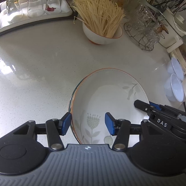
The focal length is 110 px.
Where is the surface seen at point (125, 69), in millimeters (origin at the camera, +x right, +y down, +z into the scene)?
(98, -70, 310)

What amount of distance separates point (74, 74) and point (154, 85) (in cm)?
28.6

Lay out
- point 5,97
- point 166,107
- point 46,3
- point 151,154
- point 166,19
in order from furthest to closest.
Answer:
point 166,19, point 46,3, point 166,107, point 5,97, point 151,154

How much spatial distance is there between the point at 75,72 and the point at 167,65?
0.433 m

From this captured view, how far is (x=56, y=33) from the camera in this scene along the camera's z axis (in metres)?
0.268

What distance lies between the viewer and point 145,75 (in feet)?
1.110

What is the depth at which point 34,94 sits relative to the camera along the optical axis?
21.0 centimetres

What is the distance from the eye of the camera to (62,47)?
26.1 cm

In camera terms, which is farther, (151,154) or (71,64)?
(71,64)

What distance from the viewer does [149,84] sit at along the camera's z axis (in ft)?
1.088

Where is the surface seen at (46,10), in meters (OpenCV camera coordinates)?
(-0.159, -0.286, 0.261)

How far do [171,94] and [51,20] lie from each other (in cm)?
49.6

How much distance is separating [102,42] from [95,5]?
10.5 centimetres

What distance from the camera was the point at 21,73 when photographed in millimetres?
208

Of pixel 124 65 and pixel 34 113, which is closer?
pixel 34 113

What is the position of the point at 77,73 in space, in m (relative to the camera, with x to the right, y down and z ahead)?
(-0.037, -0.047, 0.256)

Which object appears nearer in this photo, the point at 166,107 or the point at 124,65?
the point at 166,107

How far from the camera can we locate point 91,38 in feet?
0.831

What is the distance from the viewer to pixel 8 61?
0.663ft

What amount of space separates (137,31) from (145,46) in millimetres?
80

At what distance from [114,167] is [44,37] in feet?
1.058

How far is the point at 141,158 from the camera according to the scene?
1.85 inches

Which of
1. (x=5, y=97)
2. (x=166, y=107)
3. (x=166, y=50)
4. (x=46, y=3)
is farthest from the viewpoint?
(x=166, y=50)
